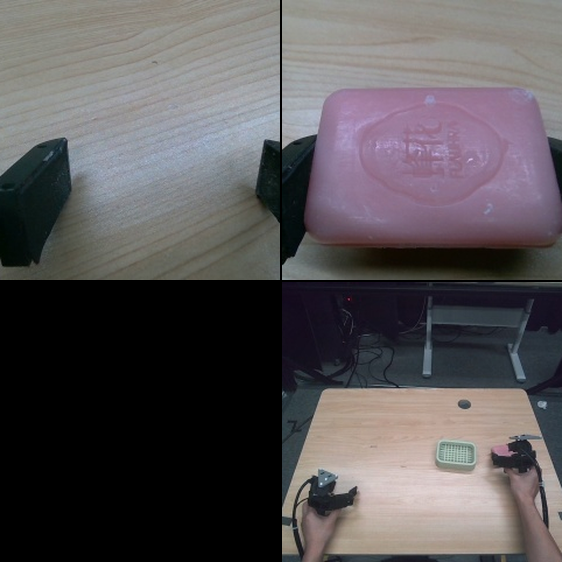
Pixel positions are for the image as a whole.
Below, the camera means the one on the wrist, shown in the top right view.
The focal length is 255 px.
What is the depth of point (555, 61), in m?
0.13
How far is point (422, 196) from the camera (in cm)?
6.8
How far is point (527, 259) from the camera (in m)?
0.10
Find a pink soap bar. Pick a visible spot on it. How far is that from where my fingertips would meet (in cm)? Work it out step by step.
Where the fingertips would meet: pixel (426, 154), depth ≈ 11.2 cm
Pink soap bar: pixel (434, 166), depth ≈ 7.1 cm
Forward = object depth - fingertip depth = 7.1 - 11.2 = -4.1 cm
Right of the fingertips ≈ -0.1 cm
Down from the fingertips ≈ 0.1 cm
Straight-line distance = √(forward² + right² + down²) = √((-4.1)² + (-0.1)² + 0.1²) = 4.1 cm
